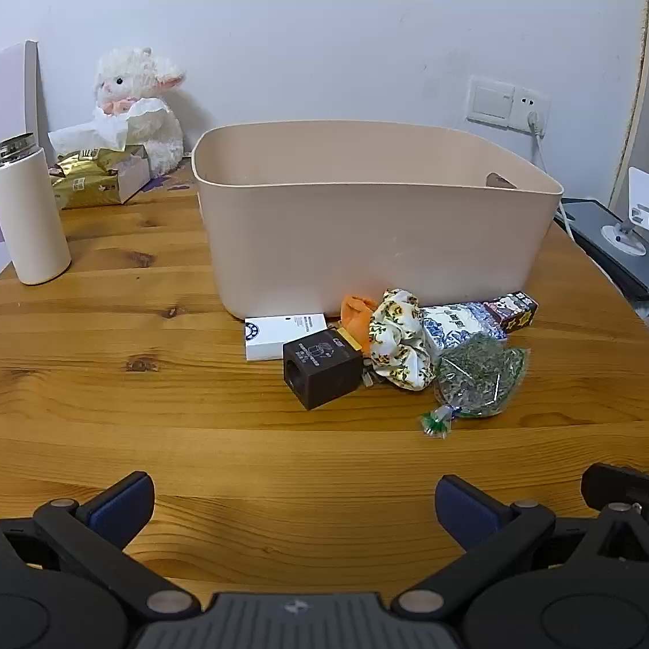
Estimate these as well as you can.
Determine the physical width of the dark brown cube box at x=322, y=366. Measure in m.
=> 0.049 meters
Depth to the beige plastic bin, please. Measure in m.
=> 0.249 meters
